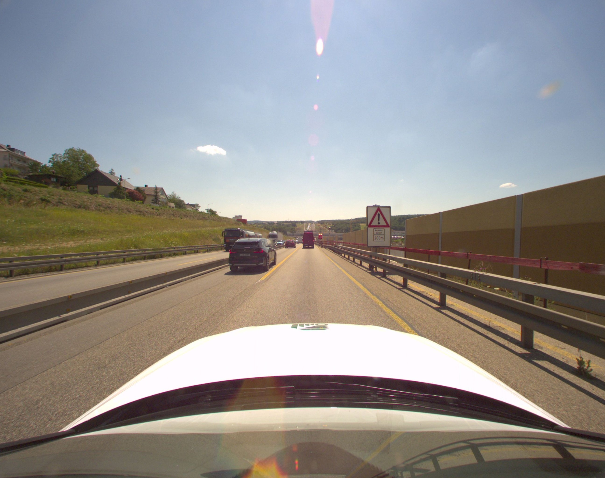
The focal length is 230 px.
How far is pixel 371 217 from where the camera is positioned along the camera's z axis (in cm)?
1116

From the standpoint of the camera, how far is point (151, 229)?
39.1m

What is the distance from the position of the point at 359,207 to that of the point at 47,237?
28873 millimetres

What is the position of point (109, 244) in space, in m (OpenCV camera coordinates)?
(-17.43, 0.56, 20.04)

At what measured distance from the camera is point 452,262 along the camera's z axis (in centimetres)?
1248

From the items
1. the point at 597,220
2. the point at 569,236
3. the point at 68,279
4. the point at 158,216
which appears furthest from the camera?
the point at 158,216

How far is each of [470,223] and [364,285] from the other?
24.6ft

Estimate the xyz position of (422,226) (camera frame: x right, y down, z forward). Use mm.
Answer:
(8074, -744, 15764)

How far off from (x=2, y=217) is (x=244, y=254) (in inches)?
1315

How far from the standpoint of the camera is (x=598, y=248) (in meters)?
6.16

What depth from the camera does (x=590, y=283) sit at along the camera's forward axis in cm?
634

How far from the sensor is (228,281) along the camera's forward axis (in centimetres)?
842

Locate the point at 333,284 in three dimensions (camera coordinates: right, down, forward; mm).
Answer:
(890, 1550, 7611)

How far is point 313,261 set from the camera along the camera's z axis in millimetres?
15390

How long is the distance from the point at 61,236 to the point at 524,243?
117 feet

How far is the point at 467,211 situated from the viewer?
11330 mm

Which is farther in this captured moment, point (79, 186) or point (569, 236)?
point (79, 186)

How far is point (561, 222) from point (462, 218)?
4.64 meters

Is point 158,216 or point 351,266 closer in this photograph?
point 351,266

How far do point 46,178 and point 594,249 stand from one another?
4030 inches

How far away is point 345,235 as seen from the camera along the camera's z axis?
163ft

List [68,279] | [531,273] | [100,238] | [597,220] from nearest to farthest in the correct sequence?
[597,220]
[531,273]
[68,279]
[100,238]

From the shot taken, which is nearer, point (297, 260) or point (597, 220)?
point (597, 220)
